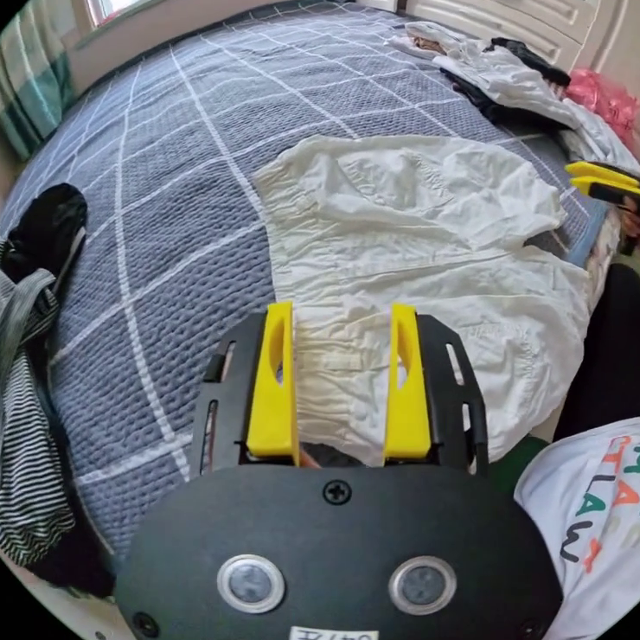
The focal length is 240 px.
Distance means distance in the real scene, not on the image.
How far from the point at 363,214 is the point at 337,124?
0.21m

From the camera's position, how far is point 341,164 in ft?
0.76

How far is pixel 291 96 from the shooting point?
0.33 m

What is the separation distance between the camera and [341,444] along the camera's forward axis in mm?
155

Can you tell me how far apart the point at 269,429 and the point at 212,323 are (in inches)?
6.20

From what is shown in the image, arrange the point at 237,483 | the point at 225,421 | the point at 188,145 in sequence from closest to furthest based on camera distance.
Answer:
1. the point at 237,483
2. the point at 225,421
3. the point at 188,145

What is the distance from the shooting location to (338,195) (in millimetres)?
222

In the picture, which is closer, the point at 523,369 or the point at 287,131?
the point at 523,369

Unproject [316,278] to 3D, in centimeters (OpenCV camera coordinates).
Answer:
(-0.3, -3.5, 20.4)

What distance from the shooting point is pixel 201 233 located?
0.24m

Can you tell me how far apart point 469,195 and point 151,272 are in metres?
0.38

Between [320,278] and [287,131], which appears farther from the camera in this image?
[287,131]

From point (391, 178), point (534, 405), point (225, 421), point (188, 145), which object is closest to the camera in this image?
point (225, 421)

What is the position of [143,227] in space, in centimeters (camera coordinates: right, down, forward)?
(-22.5, -11.1, 24.6)

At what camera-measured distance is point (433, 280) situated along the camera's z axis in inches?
7.94

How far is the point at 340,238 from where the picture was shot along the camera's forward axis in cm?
21.5

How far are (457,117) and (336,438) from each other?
0.55 meters

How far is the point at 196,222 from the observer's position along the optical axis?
24.3 cm

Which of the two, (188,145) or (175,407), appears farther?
(188,145)

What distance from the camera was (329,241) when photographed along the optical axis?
8.40 inches

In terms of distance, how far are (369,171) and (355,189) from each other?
0.110 ft

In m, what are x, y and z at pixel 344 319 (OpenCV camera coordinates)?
(0.019, 0.000, 0.190)

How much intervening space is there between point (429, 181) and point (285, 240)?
0.621 ft
